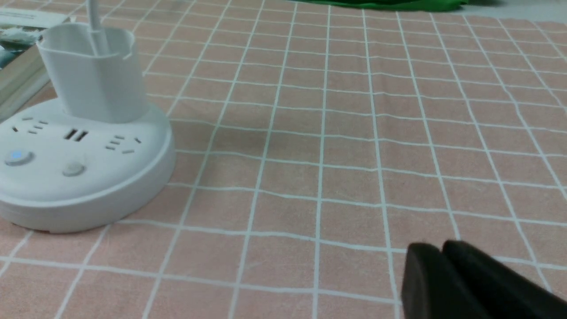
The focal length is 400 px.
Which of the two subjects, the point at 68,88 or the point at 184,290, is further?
the point at 68,88

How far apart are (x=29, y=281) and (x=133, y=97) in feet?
0.46

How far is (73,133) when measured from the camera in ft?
0.96

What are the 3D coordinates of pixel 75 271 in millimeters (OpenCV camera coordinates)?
(-125, 65, 242)

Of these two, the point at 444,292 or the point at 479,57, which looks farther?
the point at 479,57

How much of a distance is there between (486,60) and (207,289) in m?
0.40

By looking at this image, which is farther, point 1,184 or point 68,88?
point 68,88

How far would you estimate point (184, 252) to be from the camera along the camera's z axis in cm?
25.5

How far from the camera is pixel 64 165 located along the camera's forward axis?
0.27m

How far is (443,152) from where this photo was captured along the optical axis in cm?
33.8

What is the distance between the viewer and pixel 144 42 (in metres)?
0.46

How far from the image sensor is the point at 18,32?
1.223 ft

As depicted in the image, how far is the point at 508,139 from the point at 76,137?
352 mm

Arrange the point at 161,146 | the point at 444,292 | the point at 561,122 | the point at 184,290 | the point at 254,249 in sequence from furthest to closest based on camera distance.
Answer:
the point at 561,122 > the point at 161,146 > the point at 254,249 > the point at 184,290 > the point at 444,292

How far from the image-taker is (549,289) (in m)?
0.25

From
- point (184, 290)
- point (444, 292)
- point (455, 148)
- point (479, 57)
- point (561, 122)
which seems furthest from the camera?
point (479, 57)

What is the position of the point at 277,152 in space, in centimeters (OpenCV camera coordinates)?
(-0.5, -0.9, 33.1)

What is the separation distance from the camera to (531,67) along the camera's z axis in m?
0.45

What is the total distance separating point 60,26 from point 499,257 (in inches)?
13.66

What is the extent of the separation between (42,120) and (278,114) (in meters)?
0.19

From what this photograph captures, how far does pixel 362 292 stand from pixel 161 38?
0.37m

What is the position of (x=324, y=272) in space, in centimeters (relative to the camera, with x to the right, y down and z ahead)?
(2.5, 6.7, 24.9)

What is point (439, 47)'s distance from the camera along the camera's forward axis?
0.48 m
